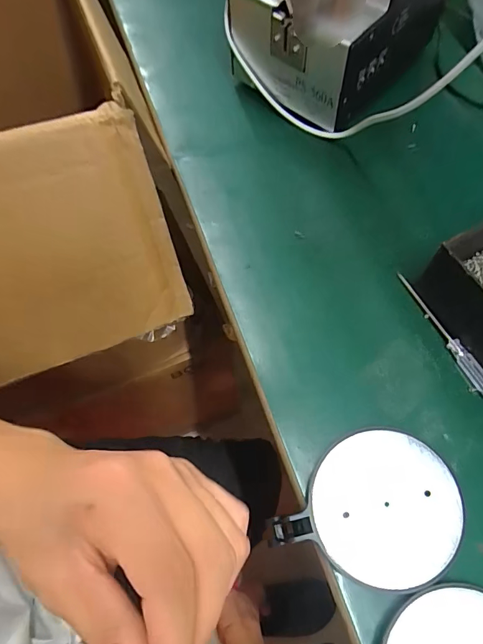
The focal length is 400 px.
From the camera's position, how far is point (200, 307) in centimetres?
66.5

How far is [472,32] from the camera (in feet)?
1.459

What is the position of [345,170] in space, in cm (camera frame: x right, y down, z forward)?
(9.7, -12.9, 38.0)

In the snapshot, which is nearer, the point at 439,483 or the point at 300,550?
the point at 439,483

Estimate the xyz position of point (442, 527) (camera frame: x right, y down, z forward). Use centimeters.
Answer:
(12.6, 13.0, 22.1)

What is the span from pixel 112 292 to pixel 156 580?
29.1 cm

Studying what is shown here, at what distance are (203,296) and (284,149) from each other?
31.6cm

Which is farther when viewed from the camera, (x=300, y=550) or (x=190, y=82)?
(x=190, y=82)

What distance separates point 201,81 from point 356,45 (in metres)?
0.650

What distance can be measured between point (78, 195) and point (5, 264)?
84 mm

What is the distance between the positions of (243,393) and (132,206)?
530 mm

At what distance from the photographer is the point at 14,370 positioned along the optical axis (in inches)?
15.15

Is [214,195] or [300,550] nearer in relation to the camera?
[214,195]

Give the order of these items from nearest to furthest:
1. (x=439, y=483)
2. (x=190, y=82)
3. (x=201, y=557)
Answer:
(x=201, y=557) < (x=439, y=483) < (x=190, y=82)

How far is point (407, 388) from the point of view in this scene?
10.94 inches

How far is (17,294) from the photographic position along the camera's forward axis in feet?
1.183

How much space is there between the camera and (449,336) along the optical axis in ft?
0.950

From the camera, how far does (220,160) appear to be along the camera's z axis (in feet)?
1.315

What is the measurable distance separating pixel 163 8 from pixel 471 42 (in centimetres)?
51.8

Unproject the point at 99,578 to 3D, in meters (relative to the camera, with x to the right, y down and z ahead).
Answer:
(-0.054, 0.102, 0.147)

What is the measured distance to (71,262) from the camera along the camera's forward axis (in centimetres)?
36.3

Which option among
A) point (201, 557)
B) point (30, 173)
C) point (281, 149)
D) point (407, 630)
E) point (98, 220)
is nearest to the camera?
point (201, 557)

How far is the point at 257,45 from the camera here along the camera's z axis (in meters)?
0.387
